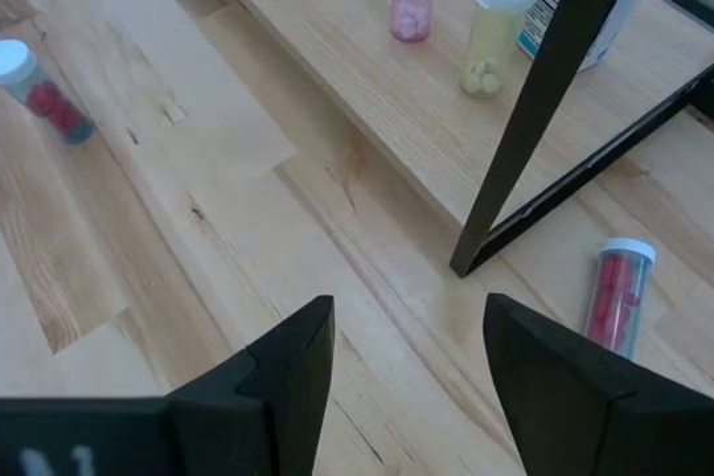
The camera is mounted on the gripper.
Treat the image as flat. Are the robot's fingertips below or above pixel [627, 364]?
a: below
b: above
b
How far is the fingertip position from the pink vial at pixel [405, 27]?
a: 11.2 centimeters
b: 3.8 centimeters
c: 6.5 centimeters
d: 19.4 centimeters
d
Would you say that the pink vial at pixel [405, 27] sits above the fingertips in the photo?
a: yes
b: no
a
